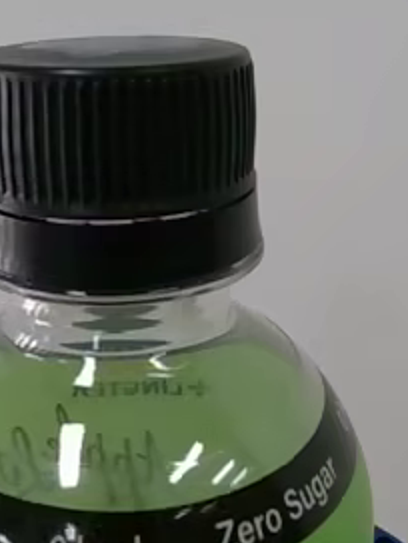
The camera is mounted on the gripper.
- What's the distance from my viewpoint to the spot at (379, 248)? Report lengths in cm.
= 29.7
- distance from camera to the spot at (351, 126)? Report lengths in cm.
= 29.6
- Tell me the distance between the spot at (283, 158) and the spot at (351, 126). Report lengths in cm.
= 2.7
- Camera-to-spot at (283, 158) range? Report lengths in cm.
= 29.9
